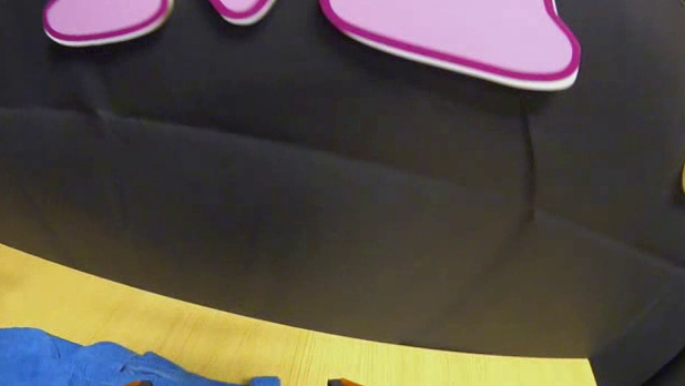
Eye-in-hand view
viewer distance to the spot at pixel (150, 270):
13.8 inches
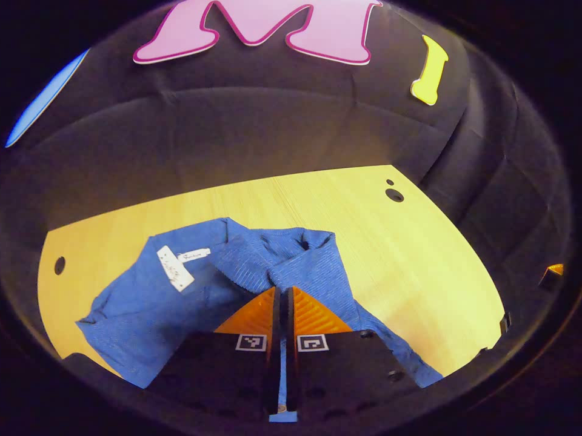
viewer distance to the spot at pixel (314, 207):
16.0 inches
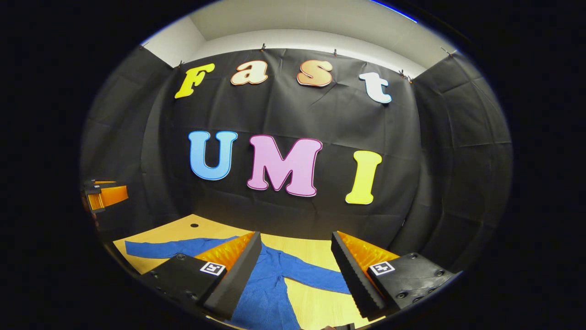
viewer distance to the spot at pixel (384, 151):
27.4 inches
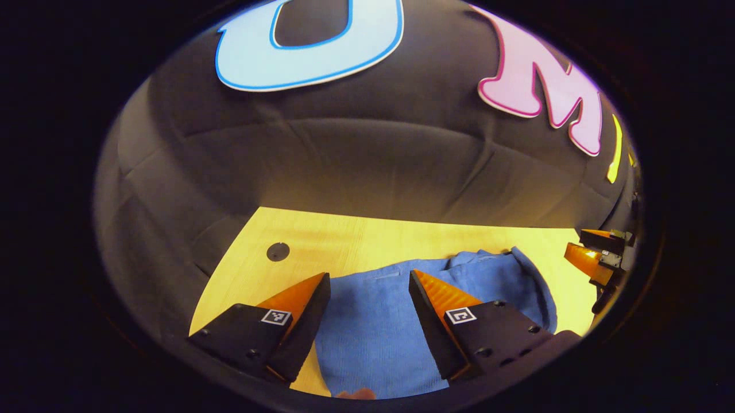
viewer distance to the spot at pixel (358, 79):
6.8 inches
